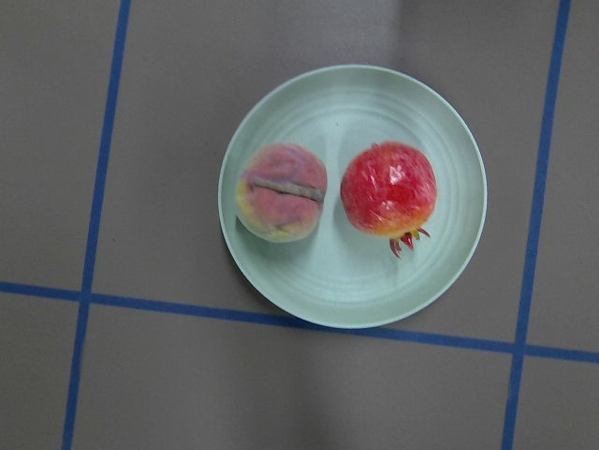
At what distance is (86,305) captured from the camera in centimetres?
40.9

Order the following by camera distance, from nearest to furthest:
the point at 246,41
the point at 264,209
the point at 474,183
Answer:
the point at 264,209, the point at 474,183, the point at 246,41

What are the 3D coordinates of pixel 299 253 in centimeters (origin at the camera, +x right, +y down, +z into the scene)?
(0.0, 2.7, 39.3)

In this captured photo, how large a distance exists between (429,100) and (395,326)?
20.4cm

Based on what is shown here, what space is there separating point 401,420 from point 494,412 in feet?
0.28

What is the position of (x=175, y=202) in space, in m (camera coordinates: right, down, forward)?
(-0.117, -0.020, 0.406)

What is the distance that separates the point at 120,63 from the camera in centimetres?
40.8

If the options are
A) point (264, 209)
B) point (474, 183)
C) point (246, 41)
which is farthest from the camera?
point (246, 41)

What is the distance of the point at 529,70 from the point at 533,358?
0.861 ft

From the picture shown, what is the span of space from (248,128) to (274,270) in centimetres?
12.7

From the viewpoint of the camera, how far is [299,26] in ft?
1.32

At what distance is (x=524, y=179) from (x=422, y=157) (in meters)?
0.12

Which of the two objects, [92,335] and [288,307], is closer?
[288,307]

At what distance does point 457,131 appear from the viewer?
37.1 centimetres

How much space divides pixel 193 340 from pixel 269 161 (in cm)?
18.9

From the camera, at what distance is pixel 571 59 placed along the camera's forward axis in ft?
1.28

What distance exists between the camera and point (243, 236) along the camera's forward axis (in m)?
0.38

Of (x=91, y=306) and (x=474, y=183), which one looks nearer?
(x=474, y=183)

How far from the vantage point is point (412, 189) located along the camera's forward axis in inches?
12.99

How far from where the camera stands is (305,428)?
40.1cm

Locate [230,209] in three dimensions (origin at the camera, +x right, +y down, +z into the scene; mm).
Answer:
(-61, -12, 379)

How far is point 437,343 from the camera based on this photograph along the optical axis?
1.299 ft

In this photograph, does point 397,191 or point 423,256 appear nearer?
point 397,191
